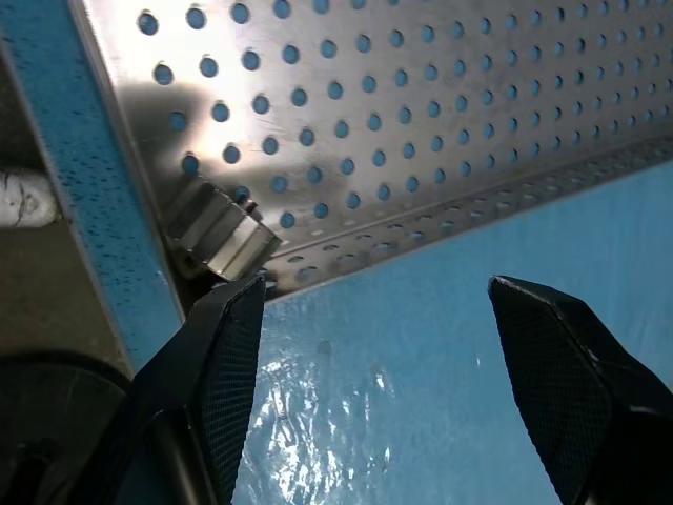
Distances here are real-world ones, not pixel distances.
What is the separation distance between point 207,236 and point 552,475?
4.85 inches

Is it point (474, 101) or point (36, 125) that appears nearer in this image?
point (36, 125)

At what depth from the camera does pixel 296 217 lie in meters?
0.170

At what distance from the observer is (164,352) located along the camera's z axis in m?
0.068

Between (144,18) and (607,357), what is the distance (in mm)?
157

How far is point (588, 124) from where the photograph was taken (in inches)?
8.96

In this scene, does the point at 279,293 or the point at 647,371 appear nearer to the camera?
the point at 647,371

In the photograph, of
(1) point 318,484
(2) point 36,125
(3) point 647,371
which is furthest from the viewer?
(1) point 318,484

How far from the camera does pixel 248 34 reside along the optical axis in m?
0.147

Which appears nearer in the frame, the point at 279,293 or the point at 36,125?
the point at 36,125

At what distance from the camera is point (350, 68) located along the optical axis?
0.164 m

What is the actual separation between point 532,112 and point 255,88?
14.5cm

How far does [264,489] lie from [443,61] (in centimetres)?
21.0

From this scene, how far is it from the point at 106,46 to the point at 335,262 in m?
0.111

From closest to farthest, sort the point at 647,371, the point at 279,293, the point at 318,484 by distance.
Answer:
the point at 647,371 < the point at 279,293 < the point at 318,484

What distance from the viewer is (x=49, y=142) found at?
13.0cm

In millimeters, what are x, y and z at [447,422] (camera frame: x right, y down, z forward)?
(66, 95, 231)

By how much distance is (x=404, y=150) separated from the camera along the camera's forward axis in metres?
0.186

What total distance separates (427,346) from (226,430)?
0.505 feet

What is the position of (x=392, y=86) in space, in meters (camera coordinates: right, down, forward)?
(0.026, -0.071, 0.174)

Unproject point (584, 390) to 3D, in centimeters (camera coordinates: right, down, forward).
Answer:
(4.1, 2.2, 6.6)

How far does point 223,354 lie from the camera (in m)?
0.071

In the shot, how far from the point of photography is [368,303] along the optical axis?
7.49 inches
